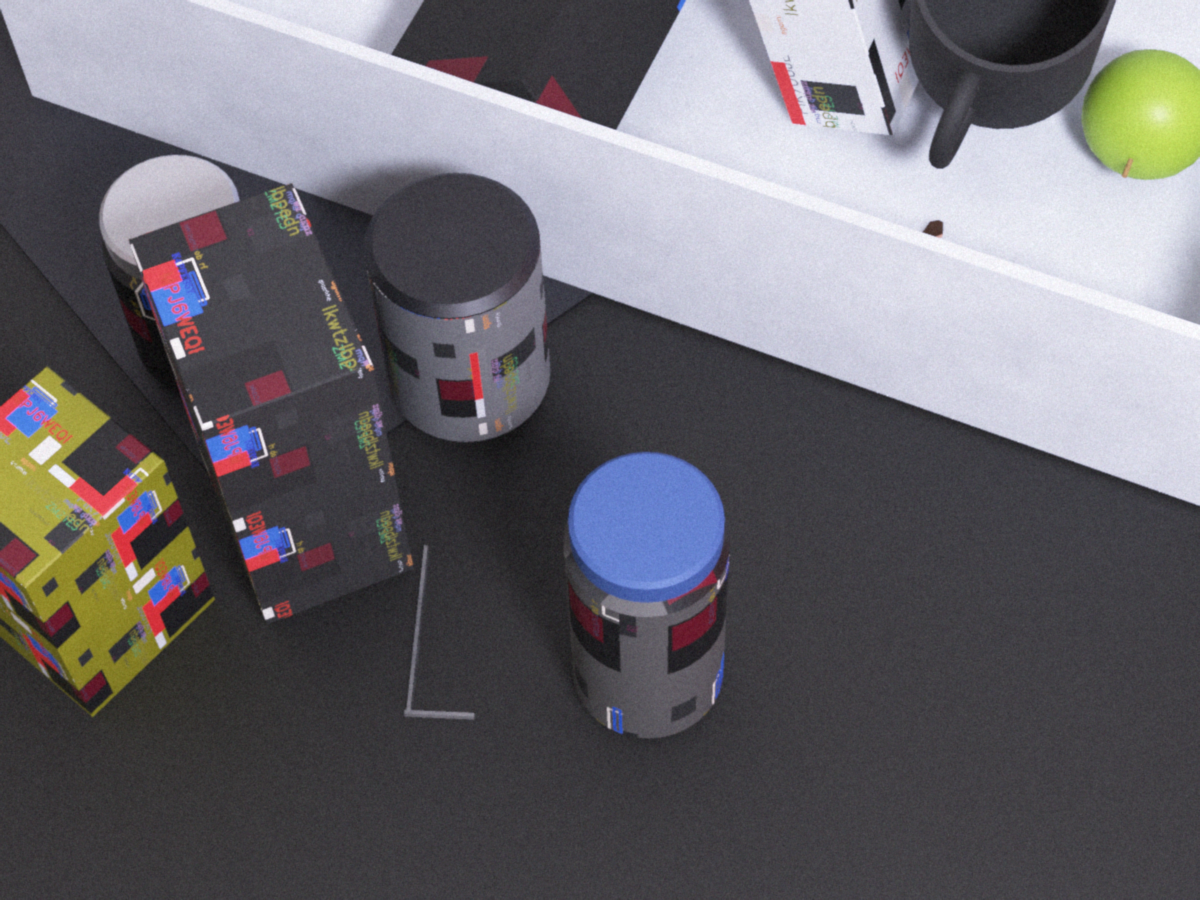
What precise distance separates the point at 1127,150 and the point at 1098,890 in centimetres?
34.5

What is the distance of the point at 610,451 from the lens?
1062 millimetres

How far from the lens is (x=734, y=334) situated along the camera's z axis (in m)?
1.081

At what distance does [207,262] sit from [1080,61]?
391 millimetres

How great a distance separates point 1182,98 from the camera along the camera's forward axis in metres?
1.075

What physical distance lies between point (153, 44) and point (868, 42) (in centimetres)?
32.7

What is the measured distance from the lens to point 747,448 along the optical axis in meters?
1.061

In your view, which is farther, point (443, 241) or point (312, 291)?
point (443, 241)

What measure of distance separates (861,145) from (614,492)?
0.320m

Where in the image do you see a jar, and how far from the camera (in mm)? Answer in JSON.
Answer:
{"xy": [647, 593], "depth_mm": 874}

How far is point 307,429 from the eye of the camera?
904 mm

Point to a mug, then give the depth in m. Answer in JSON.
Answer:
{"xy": [1004, 44], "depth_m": 1.104}

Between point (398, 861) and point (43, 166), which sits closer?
point (398, 861)

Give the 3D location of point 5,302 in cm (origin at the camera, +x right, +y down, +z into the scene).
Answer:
(-28.0, -6.9, 111.0)

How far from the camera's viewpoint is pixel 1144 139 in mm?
1079

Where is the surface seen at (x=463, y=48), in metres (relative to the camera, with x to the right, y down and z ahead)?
(-0.062, -0.182, 1.073)

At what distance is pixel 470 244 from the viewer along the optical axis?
0.983 metres

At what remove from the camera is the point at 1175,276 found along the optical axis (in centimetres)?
109.5

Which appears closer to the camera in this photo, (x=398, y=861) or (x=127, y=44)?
(x=398, y=861)
